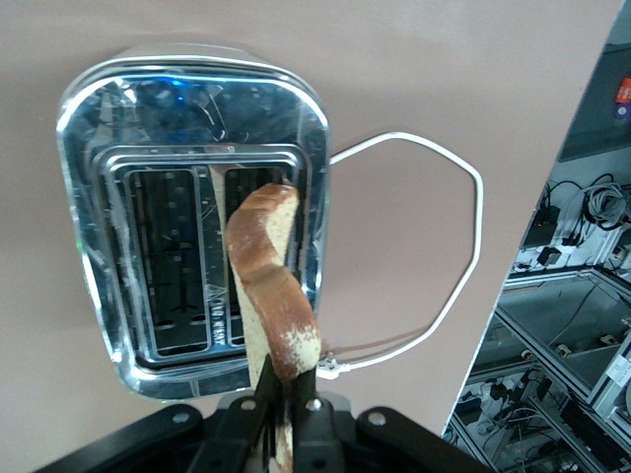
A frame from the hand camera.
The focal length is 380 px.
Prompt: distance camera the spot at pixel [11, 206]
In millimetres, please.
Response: It's roughly 357 mm from the lens.

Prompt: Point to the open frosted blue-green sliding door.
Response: The camera can't see the open frosted blue-green sliding door from here.

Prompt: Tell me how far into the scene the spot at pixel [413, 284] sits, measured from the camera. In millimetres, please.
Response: 574 mm, roughly.

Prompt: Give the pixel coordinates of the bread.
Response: [271, 287]

